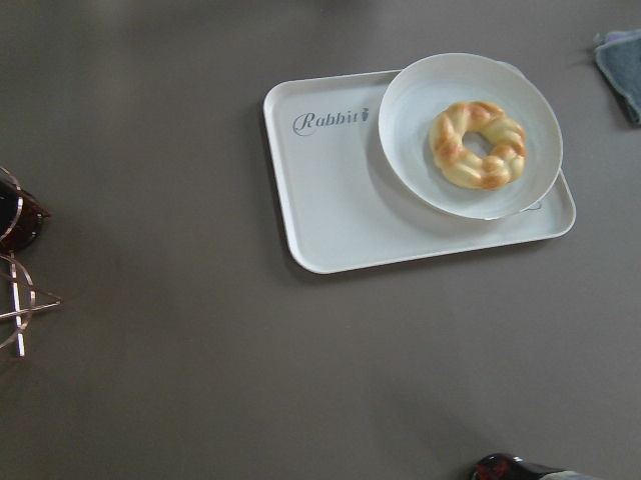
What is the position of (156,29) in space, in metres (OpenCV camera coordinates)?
(-0.190, -0.247, 0.538)

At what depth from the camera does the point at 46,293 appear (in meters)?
0.424

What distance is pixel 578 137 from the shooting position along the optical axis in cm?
54.8

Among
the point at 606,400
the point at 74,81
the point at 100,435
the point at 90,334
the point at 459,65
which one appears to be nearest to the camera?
the point at 100,435

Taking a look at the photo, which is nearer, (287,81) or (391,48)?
(287,81)

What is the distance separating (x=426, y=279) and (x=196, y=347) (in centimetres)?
23.0

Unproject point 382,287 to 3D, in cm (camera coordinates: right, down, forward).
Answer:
(6.0, 4.4, 46.0)

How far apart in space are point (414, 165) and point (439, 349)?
192mm

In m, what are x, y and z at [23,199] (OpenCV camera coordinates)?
(-0.265, -0.039, 0.414)

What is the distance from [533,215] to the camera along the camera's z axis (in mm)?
504

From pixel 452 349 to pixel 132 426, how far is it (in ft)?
0.968

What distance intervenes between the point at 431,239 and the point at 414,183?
61 mm

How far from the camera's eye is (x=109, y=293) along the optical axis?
43.1cm

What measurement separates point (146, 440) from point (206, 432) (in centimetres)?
5.0

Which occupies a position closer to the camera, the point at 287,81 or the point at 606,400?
the point at 606,400

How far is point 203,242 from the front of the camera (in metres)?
0.457

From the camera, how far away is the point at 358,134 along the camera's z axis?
0.510 m

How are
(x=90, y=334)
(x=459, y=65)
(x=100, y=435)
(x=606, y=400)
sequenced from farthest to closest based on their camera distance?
1. (x=459, y=65)
2. (x=606, y=400)
3. (x=90, y=334)
4. (x=100, y=435)

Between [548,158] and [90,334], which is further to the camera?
[548,158]

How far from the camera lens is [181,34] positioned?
0.539m

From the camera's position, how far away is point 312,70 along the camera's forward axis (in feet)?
1.771

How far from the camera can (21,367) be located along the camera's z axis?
0.402m

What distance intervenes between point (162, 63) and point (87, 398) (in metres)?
0.359
